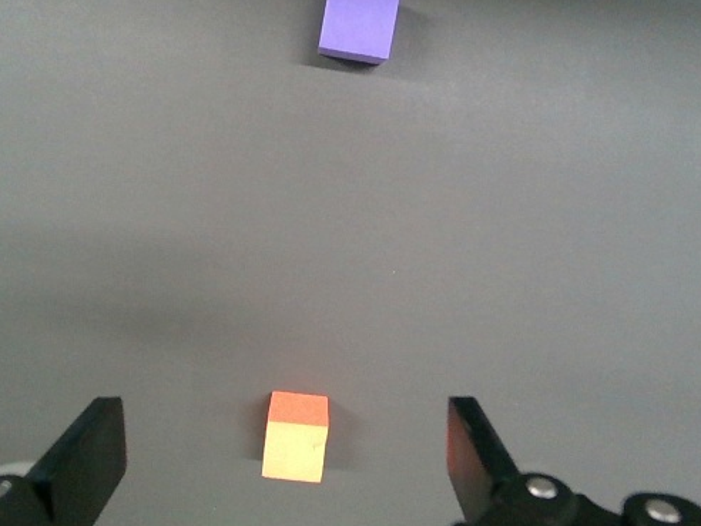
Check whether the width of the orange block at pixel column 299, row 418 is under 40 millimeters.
no

